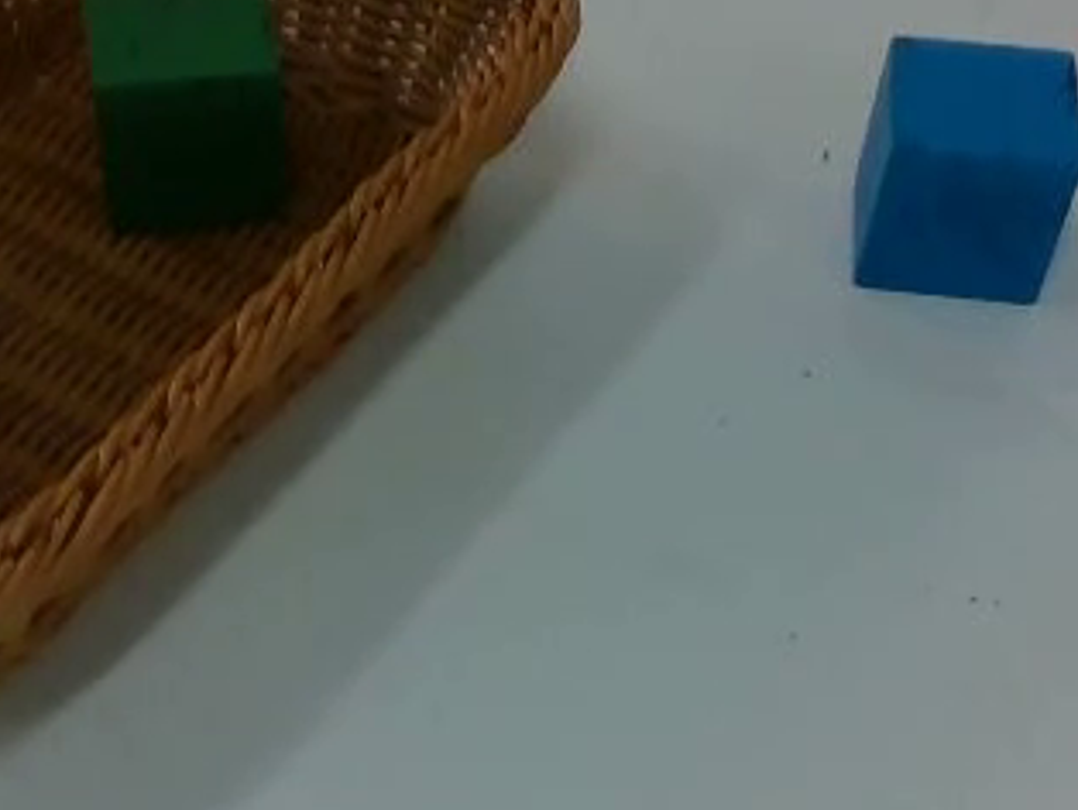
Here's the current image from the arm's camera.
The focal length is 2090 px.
Which is it in the photo: is the basket located at (63, 368) to the left or to the right of the blue cube located at (973, 156)? Answer: Left.
Which way, left or right, should the blue cube located at (973, 156) be dragged across the image to reach the green cube located at (187, 53)? Answer: Left.
Relative to where the basket located at (63, 368) is in the frame, is the blue cube located at (973, 156) up or down? Answer: Up.
Is the width of the blue cube located at (973, 156) smaller than 100 mm? Answer: Yes.
